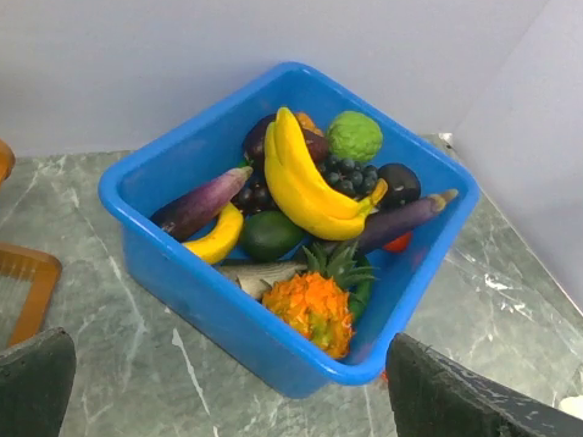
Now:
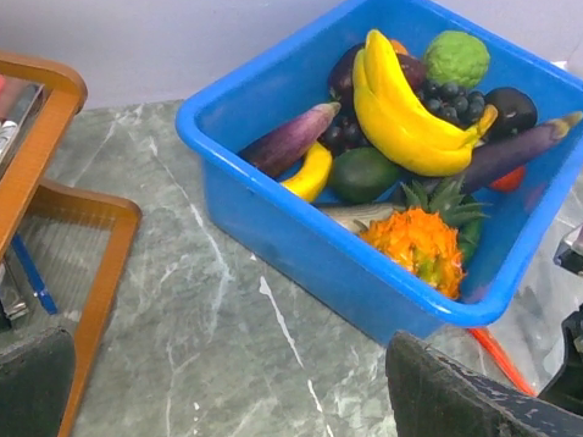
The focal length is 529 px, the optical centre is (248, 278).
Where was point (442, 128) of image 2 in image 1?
[339, 200]
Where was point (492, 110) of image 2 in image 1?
[383, 184]
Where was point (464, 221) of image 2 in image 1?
[356, 282]
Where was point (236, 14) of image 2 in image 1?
[159, 79]
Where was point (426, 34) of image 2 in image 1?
[330, 108]
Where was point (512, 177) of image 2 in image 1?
[401, 241]
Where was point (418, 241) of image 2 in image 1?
[313, 305]
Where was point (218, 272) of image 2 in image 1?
[134, 324]
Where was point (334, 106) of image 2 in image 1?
[247, 171]
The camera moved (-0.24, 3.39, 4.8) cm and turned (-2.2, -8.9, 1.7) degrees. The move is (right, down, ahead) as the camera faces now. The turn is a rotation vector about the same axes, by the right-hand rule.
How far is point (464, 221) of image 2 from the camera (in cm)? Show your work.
Match in image 1: (356, 282)
Lens distortion: small
With the camera's turn undone = (356, 282) rotated by (2.2, 8.9, -1.7) degrees = (445, 257)
Disparity in y = 257 - 221 = 36 px
Pixels from centre = 257 - 278 = -21 px
Depth = (focal length × move down - pixels from centre × move ahead) / disparity = (529 × 3.39 - (-21) × 4.8) / 36 = (1793.31 - (-100.8)) / 36 = 1894.11 / 36 = 52.6 cm
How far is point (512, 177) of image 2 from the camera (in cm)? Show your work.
Match in image 1: (401, 241)
Lens distortion: small
With the camera's turn undone = (401, 241) rotated by (2.2, 8.9, -1.7) degrees = (494, 212)
Disparity in y = 212 - 177 = 35 px
Pixels from centre = 212 - 278 = -66 px
Depth = (focal length × move down - pixels from centre × move ahead) / disparity = (529 × 3.39 - (-66) × 4.8) / 35 = (1793.31 - (-316.8)) / 35 = 2110.11 / 35 = 60.3 cm
